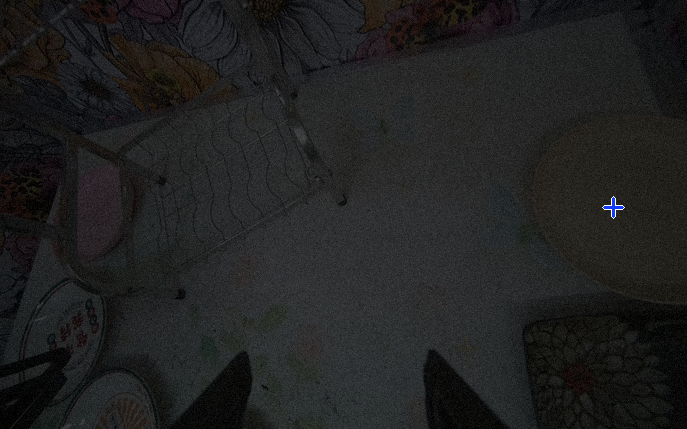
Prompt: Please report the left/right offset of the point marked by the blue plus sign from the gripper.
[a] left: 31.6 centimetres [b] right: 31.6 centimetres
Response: [b] right: 31.6 centimetres

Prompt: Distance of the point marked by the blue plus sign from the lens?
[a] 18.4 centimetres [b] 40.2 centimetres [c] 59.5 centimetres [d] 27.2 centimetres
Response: [d] 27.2 centimetres

